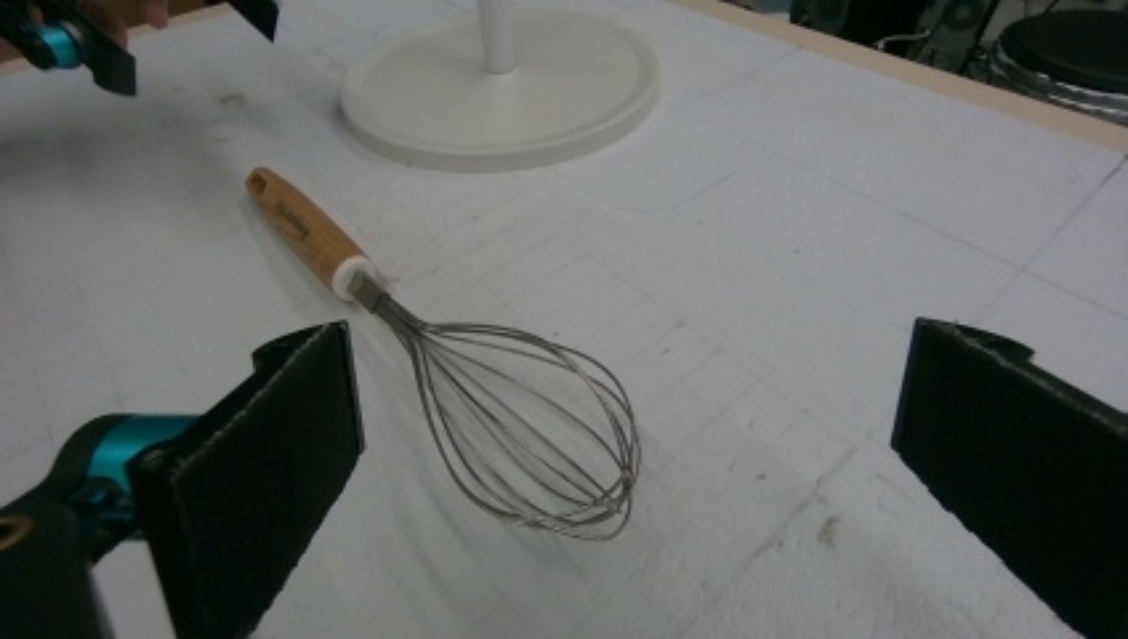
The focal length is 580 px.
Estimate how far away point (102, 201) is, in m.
0.317
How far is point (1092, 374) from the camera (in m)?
0.209
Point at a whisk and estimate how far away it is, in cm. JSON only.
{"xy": [528, 406], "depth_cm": 21.2}
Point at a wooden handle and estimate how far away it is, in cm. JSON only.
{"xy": [323, 246], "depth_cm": 24.4}
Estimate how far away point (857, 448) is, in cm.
19.4
